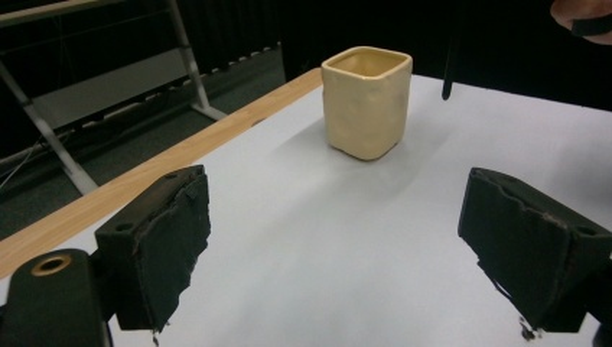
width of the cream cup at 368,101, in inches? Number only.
3.9
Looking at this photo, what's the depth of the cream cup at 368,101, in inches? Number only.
13.1
